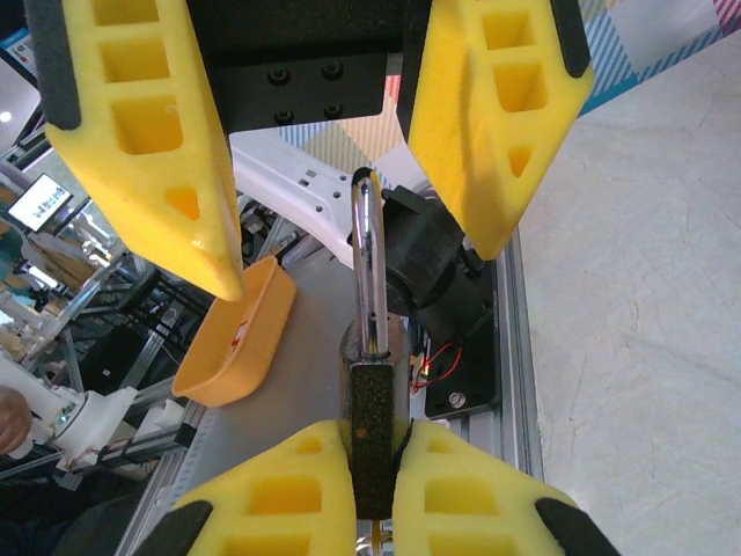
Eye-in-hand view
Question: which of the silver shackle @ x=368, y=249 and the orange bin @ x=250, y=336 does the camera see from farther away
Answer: The orange bin.

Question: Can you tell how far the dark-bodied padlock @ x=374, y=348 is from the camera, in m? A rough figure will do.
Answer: About 0.07 meters from the camera.

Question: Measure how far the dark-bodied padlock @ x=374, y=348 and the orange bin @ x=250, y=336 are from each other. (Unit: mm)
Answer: Just about 585 millimeters.

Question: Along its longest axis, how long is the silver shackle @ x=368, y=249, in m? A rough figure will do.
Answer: 0.03 meters, roughly.

